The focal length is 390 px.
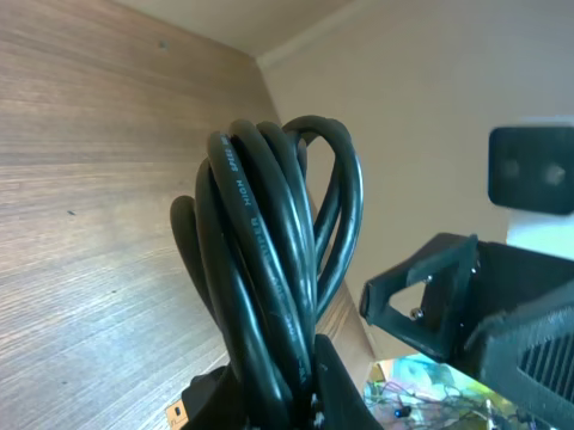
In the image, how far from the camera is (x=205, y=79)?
27.04 inches

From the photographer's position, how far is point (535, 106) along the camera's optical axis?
726 millimetres

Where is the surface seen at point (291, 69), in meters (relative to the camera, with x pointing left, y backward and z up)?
(-0.010, -0.892, 0.334)

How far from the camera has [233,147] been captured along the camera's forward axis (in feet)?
0.28

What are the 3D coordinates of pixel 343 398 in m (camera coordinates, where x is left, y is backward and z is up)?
(-0.009, -0.062, -0.030)

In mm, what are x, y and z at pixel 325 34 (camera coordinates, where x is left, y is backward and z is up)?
(-86, -852, 399)

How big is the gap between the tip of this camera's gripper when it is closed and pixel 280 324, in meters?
0.03

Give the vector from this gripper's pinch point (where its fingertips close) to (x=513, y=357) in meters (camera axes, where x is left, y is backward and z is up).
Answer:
(-0.071, -0.024, -0.010)

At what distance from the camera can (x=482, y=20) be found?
737 mm

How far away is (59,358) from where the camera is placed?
1.066 ft

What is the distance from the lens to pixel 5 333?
0.30 m

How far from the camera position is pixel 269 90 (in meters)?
0.92

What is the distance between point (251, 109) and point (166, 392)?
576mm

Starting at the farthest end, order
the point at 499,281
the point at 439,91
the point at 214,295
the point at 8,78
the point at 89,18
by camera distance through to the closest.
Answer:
the point at 439,91 → the point at 89,18 → the point at 8,78 → the point at 499,281 → the point at 214,295

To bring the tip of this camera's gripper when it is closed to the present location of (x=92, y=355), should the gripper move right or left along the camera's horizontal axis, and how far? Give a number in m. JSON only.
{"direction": "left", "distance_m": 0.176}

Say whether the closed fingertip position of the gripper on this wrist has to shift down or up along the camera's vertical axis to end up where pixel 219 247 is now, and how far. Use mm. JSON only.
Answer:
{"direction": "up", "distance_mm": 28}

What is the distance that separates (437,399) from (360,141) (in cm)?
213.1

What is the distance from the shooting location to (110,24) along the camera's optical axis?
20.46 inches

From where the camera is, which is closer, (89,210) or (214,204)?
(214,204)

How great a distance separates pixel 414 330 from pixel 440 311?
22mm

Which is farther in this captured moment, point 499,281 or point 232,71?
point 232,71

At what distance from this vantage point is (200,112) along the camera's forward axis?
2.084 ft

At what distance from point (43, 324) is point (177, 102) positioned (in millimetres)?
380

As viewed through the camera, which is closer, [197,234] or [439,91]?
[197,234]

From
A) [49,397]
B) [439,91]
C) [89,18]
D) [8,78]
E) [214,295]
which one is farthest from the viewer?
[439,91]

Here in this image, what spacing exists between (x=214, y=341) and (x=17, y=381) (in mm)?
230

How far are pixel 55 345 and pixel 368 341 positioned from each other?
0.75 metres
